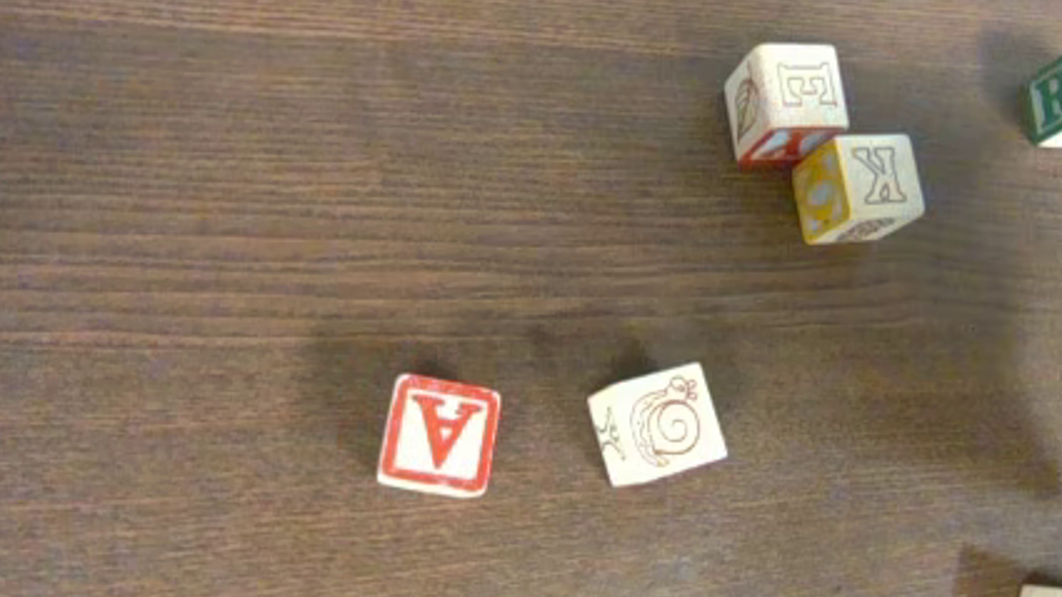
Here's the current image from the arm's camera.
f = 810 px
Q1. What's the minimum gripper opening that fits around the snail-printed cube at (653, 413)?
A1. around 3.6cm

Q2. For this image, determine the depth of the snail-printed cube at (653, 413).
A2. around 24.4cm

